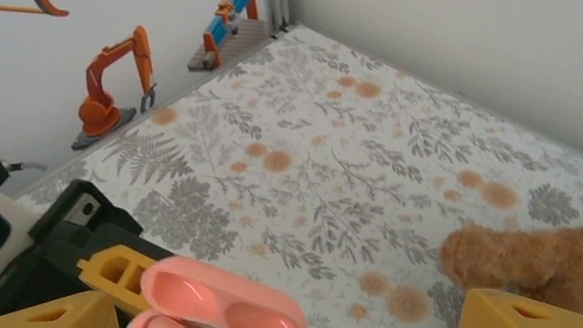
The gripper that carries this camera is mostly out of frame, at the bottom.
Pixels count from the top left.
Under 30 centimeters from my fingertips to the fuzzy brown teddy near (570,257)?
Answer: no
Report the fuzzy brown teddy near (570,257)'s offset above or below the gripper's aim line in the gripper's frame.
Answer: down by 21.1 centimeters
